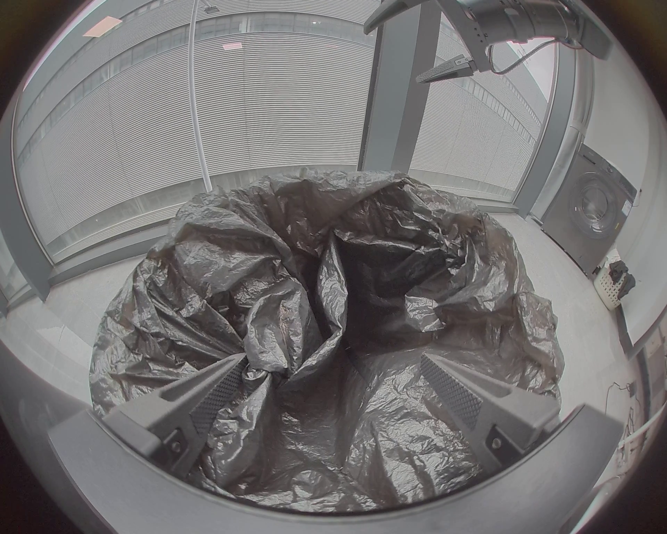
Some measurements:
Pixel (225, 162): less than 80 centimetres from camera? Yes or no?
yes
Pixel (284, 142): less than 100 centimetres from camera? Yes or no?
yes
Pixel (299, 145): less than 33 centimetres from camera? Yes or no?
no
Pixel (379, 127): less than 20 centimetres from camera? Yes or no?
no
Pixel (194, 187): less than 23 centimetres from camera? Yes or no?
no
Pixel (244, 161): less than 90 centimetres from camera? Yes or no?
yes
